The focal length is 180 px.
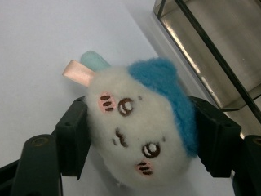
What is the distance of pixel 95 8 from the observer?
119 mm

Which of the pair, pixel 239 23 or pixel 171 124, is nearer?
pixel 171 124

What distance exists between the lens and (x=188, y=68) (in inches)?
4.64

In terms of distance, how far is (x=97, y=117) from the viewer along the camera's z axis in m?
0.071

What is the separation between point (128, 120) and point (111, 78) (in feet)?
0.063

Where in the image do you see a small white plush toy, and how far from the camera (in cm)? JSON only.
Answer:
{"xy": [134, 118], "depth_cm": 6.5}

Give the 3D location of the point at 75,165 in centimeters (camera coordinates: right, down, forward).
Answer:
(-2.0, 2.5, 6.5)

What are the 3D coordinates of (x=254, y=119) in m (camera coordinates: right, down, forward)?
(0.064, 0.011, 0.093)

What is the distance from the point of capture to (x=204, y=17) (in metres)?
0.121

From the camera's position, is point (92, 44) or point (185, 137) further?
point (92, 44)

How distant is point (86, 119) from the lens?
0.074 meters

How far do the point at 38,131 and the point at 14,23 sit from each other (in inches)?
2.91

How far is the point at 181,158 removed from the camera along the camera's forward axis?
0.066 m

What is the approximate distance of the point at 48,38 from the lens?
115mm

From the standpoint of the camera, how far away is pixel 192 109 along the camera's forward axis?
7.3 centimetres

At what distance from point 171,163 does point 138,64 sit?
0.136 ft
